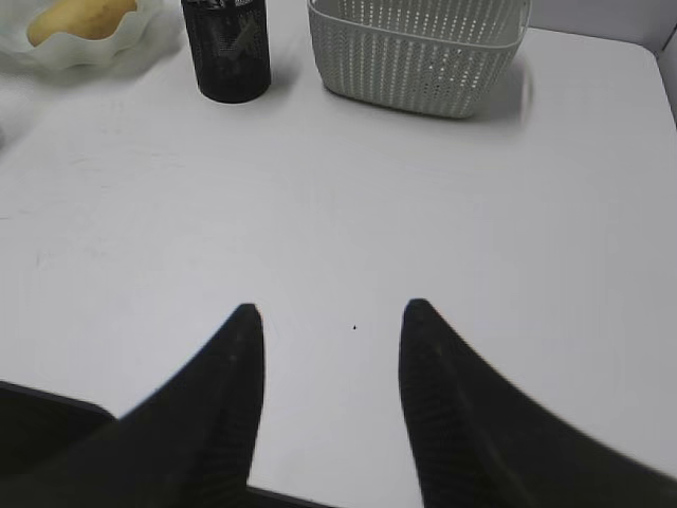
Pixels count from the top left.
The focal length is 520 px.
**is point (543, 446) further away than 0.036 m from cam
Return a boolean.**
True

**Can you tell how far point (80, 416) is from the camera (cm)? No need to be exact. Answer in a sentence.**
Point (80, 416) sits 32 cm from the camera.

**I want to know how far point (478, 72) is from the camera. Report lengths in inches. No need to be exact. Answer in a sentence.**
The range from the camera to point (478, 72) is 18 in.

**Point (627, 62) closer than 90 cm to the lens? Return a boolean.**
True

